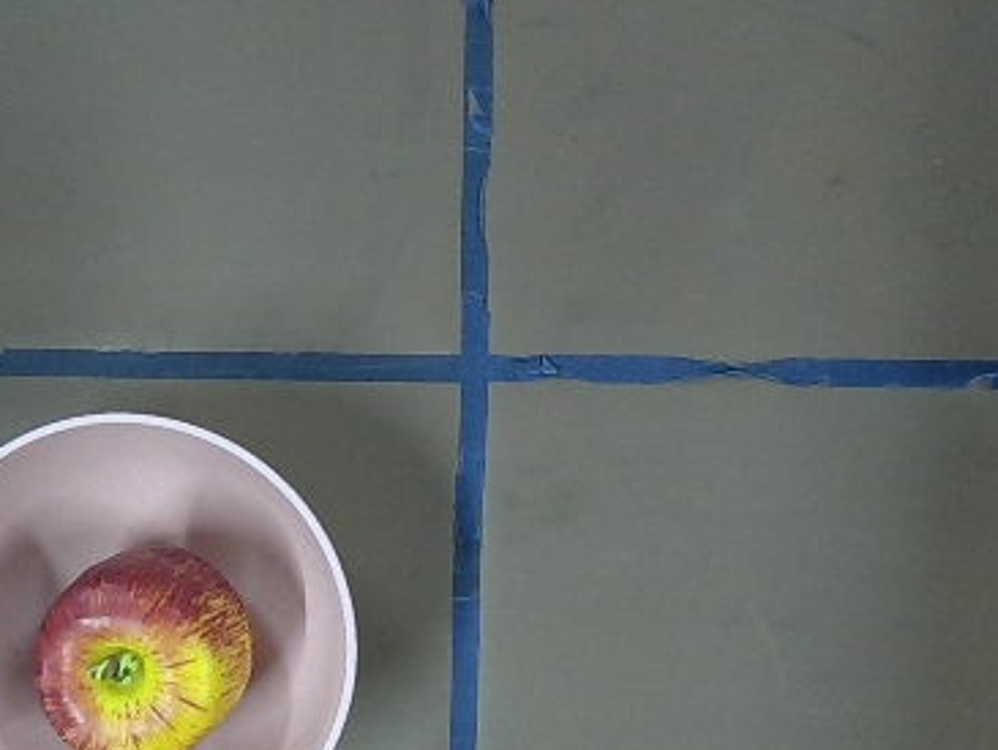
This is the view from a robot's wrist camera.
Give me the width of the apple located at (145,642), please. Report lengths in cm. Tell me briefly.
In reality, the apple located at (145,642) is 7.3 cm wide.

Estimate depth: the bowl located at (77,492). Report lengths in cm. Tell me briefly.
The bowl located at (77,492) has a depth from the camera of 46.0 cm.

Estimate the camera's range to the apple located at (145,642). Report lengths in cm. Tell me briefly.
The z-distance from the camera to the apple located at (145,642) is 40.0 cm.

